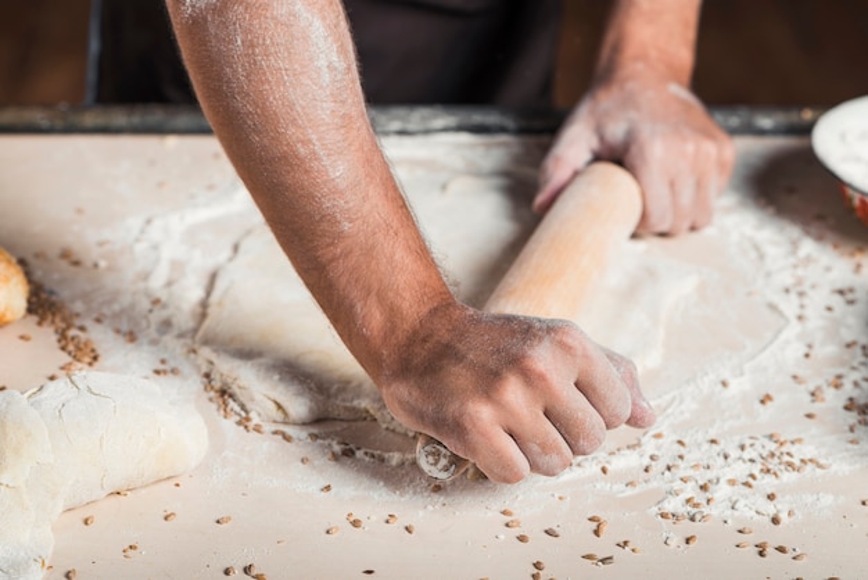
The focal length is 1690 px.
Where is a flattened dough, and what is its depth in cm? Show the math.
Position in the image: (476, 251)
Edge pixels: (205, 314), (759, 264)
Apparent span = √((759 - 205)² + (314 - 264)²) = 556 px
Real span ≈ 32.2 cm
Depth = focal length · real span / apparent span = 1690 · 32.2 / 556 = 97.9 cm
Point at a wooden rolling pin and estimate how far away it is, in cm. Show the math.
Position in the image: (558, 267)
Edge pixels: (424, 472), (624, 169)
Apparent span = √((624 - 424)² + (472 - 169)²) = 363 px
Real span ≈ 20.4 cm
Depth = focal length · real span / apparent span = 1690 · 20.4 / 363 = 95.0 cm
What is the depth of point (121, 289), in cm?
98.4
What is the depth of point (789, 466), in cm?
86.8
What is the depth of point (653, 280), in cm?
100.0
